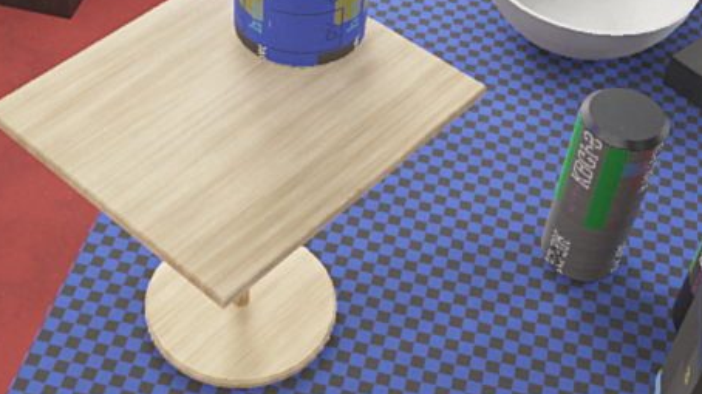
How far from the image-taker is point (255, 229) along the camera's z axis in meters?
0.53

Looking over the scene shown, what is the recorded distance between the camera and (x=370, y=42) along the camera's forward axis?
24.68 inches

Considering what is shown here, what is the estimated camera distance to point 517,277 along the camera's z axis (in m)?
0.76

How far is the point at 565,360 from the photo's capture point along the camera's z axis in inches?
28.42

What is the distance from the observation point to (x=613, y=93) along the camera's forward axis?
0.69m

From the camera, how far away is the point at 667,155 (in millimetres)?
850

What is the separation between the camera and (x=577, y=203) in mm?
713
